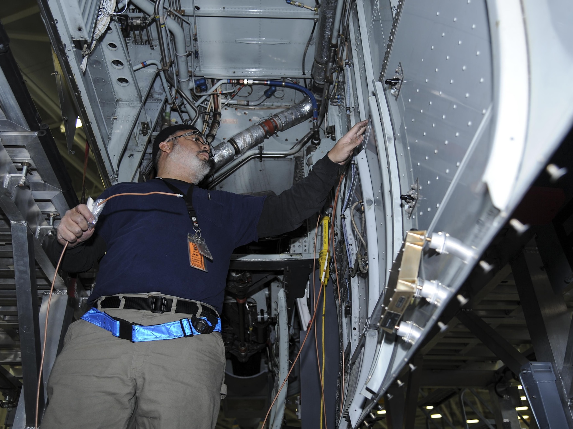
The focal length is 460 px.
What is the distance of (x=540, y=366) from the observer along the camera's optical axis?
263cm

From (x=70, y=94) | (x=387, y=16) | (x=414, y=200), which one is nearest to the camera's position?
(x=414, y=200)

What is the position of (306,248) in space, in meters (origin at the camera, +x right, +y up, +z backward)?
(0.18, -0.31, -4.21)

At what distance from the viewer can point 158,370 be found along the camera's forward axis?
88.8 inches

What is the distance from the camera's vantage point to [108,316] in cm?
235

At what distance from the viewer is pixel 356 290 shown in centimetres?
285

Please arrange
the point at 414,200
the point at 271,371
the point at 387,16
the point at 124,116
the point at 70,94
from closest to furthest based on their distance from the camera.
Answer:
1. the point at 414,200
2. the point at 387,16
3. the point at 70,94
4. the point at 124,116
5. the point at 271,371

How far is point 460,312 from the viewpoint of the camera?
3124 millimetres

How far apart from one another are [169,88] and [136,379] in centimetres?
303

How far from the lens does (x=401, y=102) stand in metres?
2.23

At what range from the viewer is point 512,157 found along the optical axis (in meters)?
1.13

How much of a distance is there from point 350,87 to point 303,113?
3.98 feet

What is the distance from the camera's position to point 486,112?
1.37 metres

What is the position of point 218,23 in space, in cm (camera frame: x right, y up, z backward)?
(-62, 174, -420)

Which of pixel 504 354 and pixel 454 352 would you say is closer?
pixel 504 354

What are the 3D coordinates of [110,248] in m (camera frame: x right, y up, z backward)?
(-1.02, -0.20, -2.68)

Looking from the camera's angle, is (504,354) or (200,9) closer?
(504,354)

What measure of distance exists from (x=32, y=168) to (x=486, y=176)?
2.44 meters

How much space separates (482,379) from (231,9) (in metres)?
5.23

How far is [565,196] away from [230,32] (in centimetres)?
308

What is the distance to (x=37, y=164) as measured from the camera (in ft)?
8.41

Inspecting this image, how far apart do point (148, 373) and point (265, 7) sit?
3242 mm

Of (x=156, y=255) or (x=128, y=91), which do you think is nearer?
(x=156, y=255)
